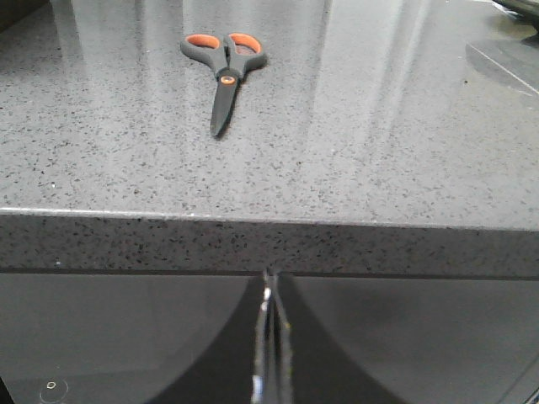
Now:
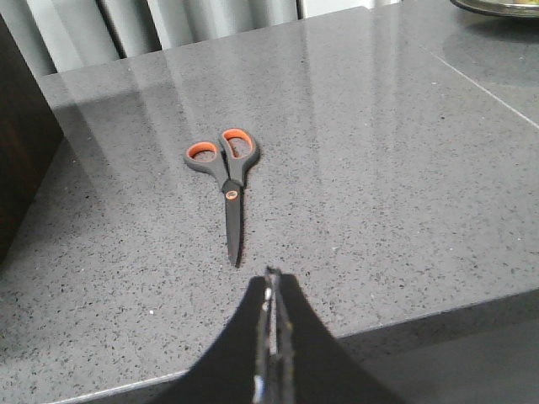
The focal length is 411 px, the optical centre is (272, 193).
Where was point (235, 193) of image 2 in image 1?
[232, 79]
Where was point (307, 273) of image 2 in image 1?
[298, 163]
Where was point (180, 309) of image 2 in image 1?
[139, 158]
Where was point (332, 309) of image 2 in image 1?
[321, 197]
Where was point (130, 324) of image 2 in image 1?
[71, 157]
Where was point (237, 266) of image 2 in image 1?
[217, 139]
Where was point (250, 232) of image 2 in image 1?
[240, 117]
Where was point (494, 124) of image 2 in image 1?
[519, 97]
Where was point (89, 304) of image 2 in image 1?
[27, 130]
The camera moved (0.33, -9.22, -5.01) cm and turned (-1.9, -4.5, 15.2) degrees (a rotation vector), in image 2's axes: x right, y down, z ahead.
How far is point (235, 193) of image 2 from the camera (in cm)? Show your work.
In image 1: (232, 79)
Lens distortion: small
With the camera's turn undone = (232, 79) rotated by (1.9, 4.5, -15.2) degrees = (234, 76)
Shift in y = 76 - 193 = -117 px
Pixels from centre = 76 - 193 = -117 px
Depth = (focal length · move down - pixels from centre · move ahead) / shift = (411 · (-9.22) - (-117) · (-5.01)) / (-117) = (-3789.42 - 586.17) / (-117) = -4375.59 / (-117) = 37.4 cm
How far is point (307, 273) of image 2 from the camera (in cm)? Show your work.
In image 1: (298, 163)
Lens distortion: small
With the camera's turn undone = (298, 163) rotated by (1.9, 4.5, -15.2) degrees = (320, 139)
Shift in y = 139 - 273 = -134 px
Pixels from centre = 139 - 193 = -54 px
Depth = (focal length · move down - pixels from centre · move ahead) / shift = (411 · (-9.22) - (-54) · (-5.01)) / (-134) = (-3789.42 - 270.54) / (-134) = -4059.96 / (-134) = 30.3 cm
